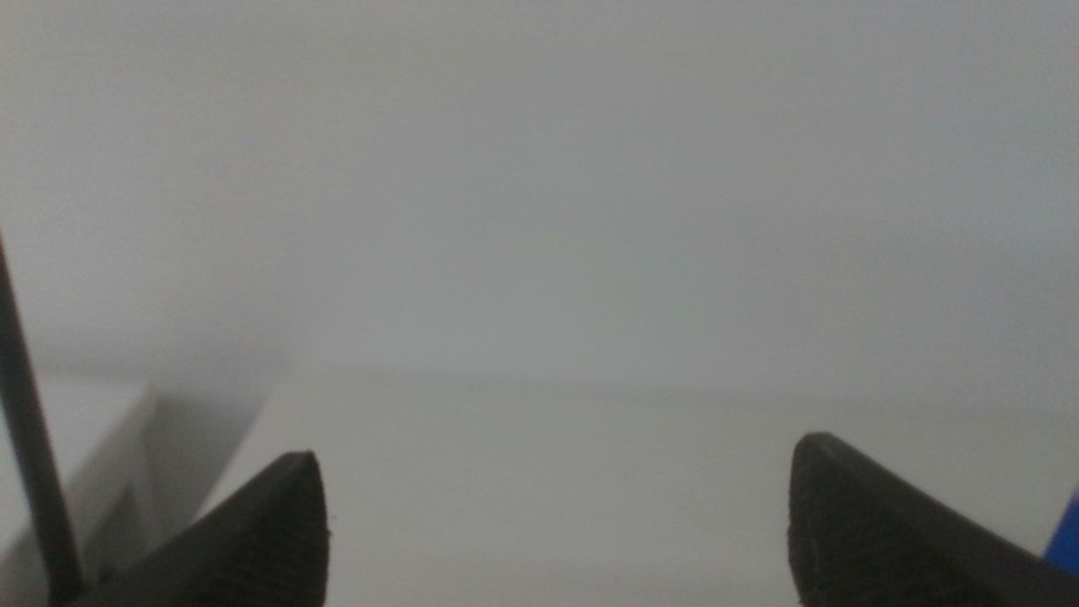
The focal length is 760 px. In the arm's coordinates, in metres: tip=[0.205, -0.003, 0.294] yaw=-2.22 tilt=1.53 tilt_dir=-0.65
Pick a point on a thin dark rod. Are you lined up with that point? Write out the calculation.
Thin dark rod: pixel (27, 430)
Going straight down, the gripper lands: below the image
Gap right in the image ≈ -0.281 m
Gap up in the image ≈ 0.275 m
Image right, in the arm's axes = (cos(yaw), sin(yaw)) = (cos(-2.22), sin(-2.22)) = (-0.605, -0.797)
Image up, in the arm's axes = (-sin(yaw), cos(yaw)) = (0.797, -0.605)
Move = gap right × image right + gap up × image up = -0.281 × (-0.605, -0.797) + 0.275 × (0.797, -0.605) = (0.389, 0.058) m
Target = tip + move = (0.205, -0.003) + (0.389, 0.058) = (0.594, 0.055) m
Length of the move = √(0.389² + 0.058²) = 0.393 m
Lined up (within 0.02 m)? 0.393 ≥ 0.02, so no
